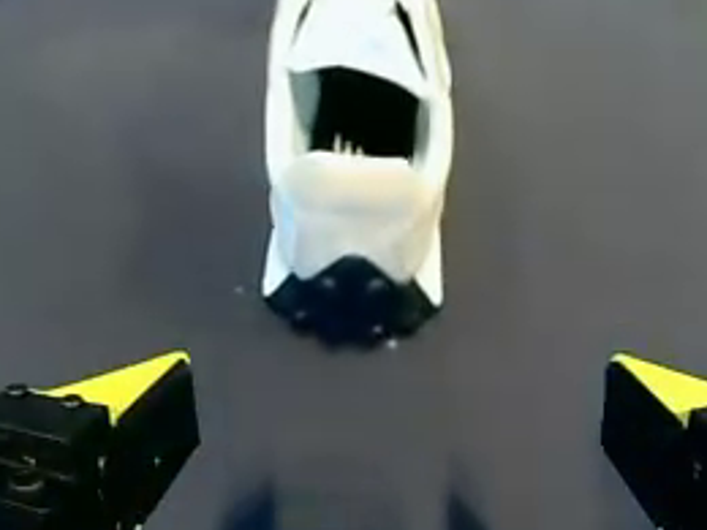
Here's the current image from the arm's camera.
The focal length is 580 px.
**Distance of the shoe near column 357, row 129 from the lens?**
10.2 in

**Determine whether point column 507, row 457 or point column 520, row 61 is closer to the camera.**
Point column 507, row 457

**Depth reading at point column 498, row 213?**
13.1 in

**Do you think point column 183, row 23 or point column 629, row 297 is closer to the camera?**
Point column 629, row 297

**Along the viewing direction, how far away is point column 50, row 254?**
12.4 in

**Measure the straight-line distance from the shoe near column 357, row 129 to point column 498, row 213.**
4.6 in

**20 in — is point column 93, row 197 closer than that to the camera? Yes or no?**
Yes

